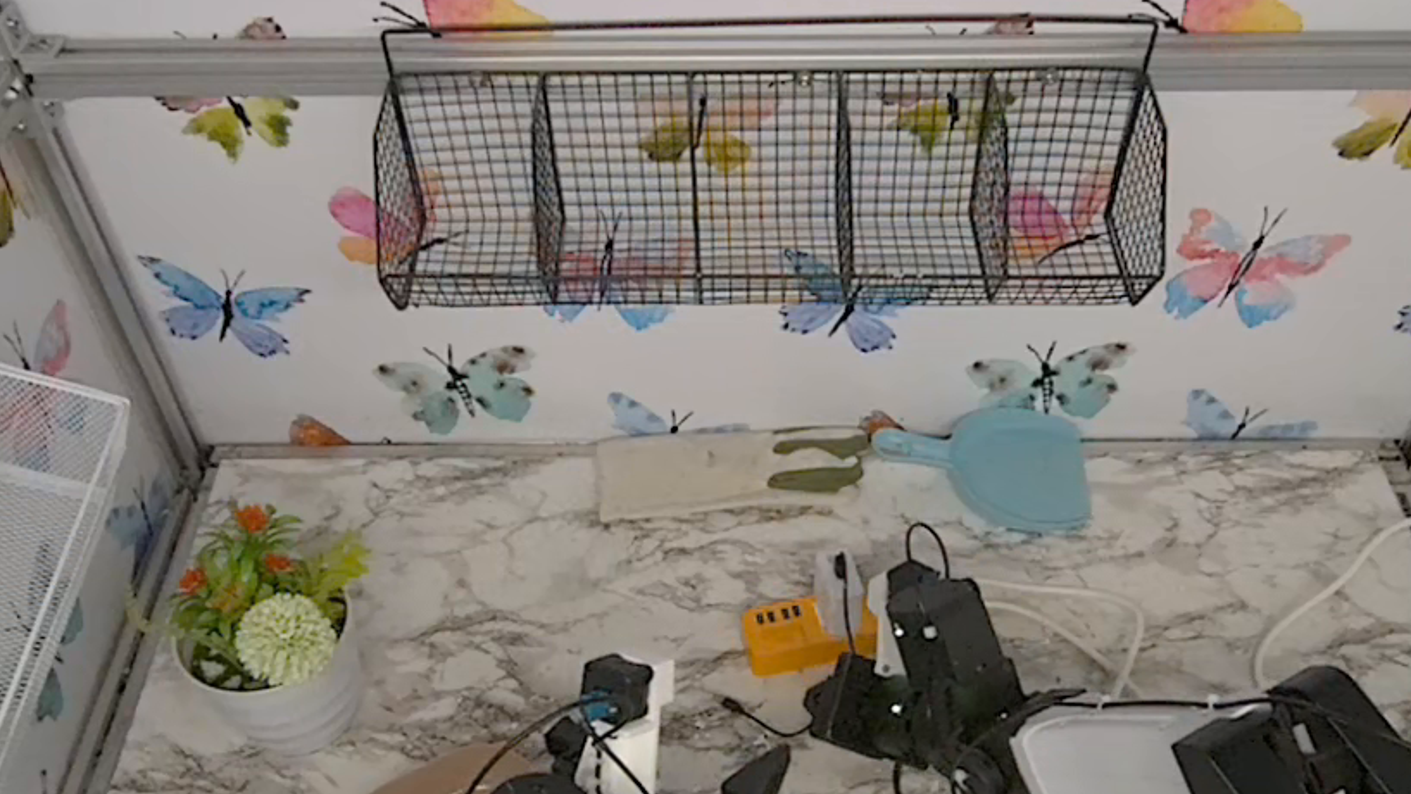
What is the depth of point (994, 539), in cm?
116.9
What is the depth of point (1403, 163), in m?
1.042
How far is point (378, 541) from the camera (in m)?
1.182
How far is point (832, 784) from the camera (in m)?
1.011
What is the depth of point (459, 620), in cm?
111.0
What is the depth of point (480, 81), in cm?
94.2
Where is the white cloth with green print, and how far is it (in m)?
(654, 477), 1.204 m
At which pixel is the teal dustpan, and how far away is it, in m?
(1022, 468), 1.220 m
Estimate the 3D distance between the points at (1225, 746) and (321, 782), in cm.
69.6
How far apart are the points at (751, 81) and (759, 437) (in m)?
0.372
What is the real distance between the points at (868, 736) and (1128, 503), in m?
0.418
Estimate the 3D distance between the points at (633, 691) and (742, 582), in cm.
44.2
